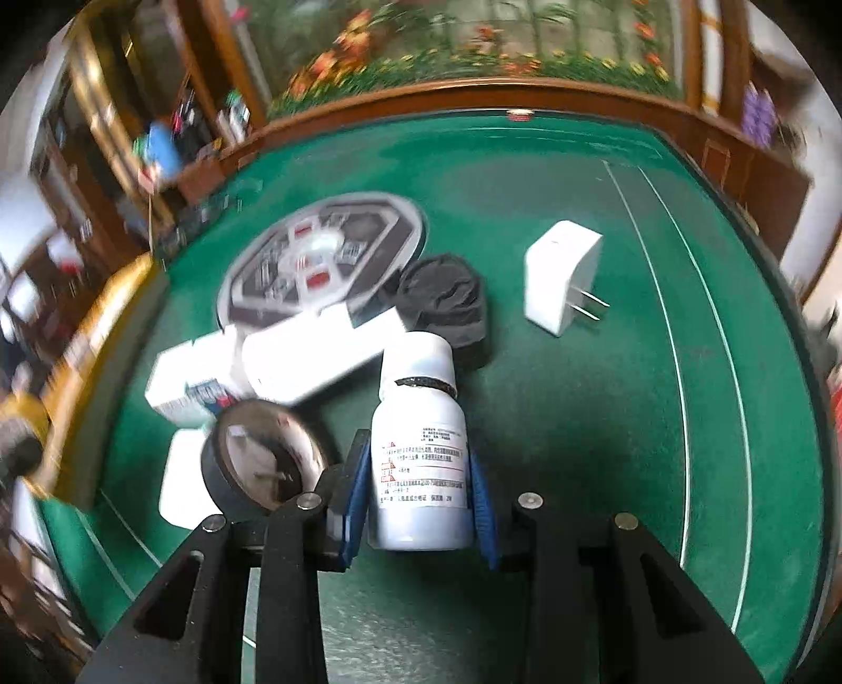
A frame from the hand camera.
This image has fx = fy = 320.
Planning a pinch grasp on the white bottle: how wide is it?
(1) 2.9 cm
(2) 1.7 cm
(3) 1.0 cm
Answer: 1
